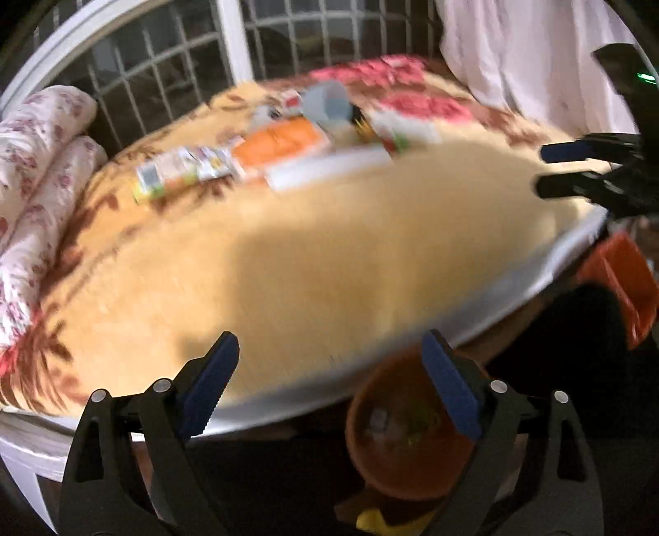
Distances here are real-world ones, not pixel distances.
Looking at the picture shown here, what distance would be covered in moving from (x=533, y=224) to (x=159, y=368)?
32.6 cm

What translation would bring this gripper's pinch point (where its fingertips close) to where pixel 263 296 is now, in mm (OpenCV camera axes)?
(-42, -17, 25)

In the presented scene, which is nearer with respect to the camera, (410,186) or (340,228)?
(340,228)

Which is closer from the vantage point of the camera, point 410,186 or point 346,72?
point 410,186

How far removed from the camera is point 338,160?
0.220 m

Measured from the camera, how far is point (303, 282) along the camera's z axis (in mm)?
159

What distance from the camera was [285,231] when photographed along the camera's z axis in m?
0.187

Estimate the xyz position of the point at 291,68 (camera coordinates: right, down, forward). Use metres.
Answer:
(-0.131, -0.649, 0.632)

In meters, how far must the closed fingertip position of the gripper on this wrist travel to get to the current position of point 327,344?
0.021

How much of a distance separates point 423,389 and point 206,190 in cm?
53.7

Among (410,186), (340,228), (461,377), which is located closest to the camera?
(461,377)

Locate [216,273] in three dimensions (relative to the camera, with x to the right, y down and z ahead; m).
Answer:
(-0.082, 0.004, 0.167)

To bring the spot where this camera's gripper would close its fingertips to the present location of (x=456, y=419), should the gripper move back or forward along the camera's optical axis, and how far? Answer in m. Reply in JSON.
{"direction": "back", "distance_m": 0.061}

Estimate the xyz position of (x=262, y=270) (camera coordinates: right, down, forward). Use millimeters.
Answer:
(-46, 1, 166)

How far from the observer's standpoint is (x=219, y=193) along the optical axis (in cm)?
25.5

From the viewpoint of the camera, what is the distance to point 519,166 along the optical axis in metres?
0.232

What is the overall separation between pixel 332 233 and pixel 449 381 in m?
0.128

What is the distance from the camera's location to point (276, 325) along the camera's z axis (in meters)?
0.148

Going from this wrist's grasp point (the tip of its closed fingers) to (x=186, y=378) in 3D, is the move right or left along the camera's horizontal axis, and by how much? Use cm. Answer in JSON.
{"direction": "left", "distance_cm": 5.1}

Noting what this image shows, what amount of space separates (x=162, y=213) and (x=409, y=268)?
10.97 inches

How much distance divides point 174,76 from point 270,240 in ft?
2.563

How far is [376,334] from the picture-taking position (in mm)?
154

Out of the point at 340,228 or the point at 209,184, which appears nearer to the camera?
the point at 340,228

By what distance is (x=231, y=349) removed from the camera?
0.102 metres

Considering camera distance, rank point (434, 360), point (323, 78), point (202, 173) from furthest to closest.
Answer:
point (323, 78), point (202, 173), point (434, 360)

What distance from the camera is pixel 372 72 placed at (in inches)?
22.21

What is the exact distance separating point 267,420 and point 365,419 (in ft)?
0.664
